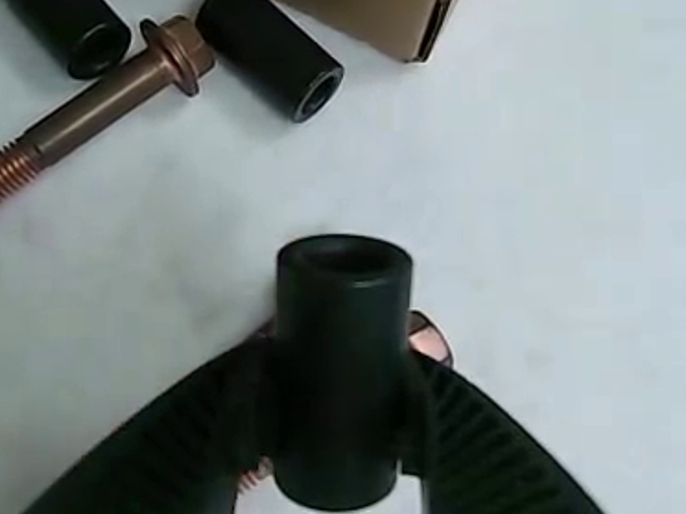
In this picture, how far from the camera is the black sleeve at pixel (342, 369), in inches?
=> Looks like 5.0 in.
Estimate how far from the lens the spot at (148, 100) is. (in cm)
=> 20.0 cm from the camera.
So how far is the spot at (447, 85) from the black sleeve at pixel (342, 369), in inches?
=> Close to 4.2 in.
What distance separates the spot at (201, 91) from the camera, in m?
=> About 0.202 m.
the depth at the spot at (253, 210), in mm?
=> It's roughly 194 mm from the lens.
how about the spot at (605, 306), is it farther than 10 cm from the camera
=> Yes
